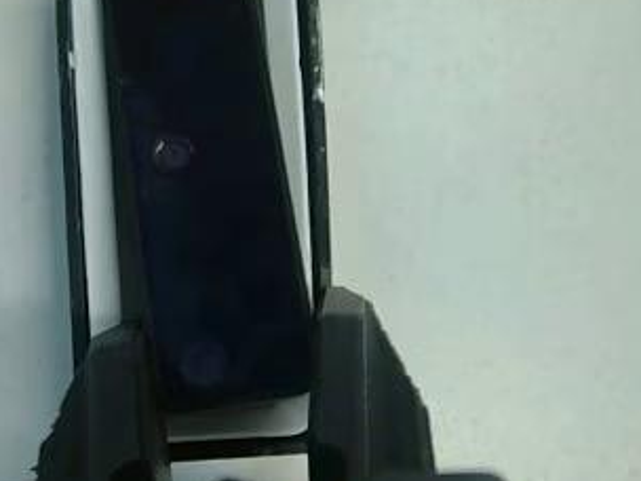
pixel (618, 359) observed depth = 16.5 cm
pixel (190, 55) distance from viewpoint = 12.0 cm
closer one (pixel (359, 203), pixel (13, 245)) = pixel (13, 245)
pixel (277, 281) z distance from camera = 11.4 cm
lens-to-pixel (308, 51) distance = 13.2 cm
